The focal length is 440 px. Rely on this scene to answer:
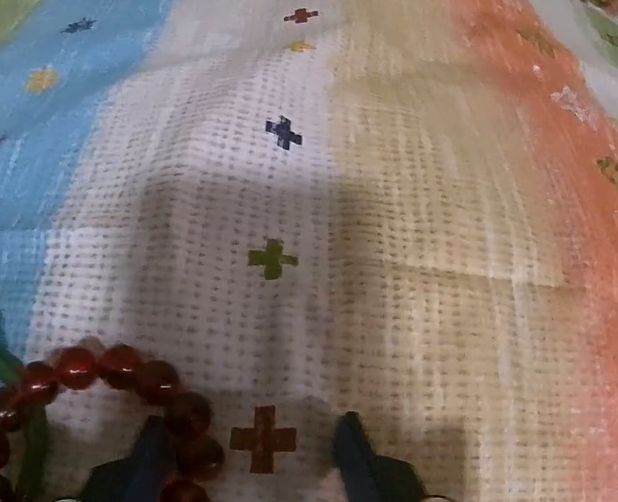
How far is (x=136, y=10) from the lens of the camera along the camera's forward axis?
0.770 ft

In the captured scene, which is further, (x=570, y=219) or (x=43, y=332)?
(x=570, y=219)

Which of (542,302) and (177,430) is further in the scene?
(542,302)

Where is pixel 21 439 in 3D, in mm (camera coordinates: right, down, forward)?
(-85, 54, 100)

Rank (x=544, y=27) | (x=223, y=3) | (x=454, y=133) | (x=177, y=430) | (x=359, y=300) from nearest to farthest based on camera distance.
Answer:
1. (x=177, y=430)
2. (x=359, y=300)
3. (x=454, y=133)
4. (x=223, y=3)
5. (x=544, y=27)

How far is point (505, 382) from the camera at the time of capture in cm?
12.8

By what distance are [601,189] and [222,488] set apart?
8.84 inches

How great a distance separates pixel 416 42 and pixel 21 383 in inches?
10.29

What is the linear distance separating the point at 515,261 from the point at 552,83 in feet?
0.573

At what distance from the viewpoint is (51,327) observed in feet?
0.395

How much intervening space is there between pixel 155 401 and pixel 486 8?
14.34 inches

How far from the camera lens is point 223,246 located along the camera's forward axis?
5.54 inches

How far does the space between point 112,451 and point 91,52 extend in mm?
212

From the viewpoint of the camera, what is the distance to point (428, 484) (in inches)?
4.25

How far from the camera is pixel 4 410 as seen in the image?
0.095 metres

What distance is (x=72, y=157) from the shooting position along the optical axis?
0.517 ft

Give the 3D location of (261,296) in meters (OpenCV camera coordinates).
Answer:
(-0.015, 0.014, 0.133)

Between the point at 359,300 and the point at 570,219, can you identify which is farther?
the point at 570,219

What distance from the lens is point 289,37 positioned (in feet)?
0.700

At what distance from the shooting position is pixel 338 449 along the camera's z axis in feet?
0.346

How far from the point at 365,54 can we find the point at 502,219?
115mm

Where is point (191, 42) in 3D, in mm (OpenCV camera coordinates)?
(-60, -117, 214)

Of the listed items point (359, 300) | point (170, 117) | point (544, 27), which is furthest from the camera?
point (544, 27)
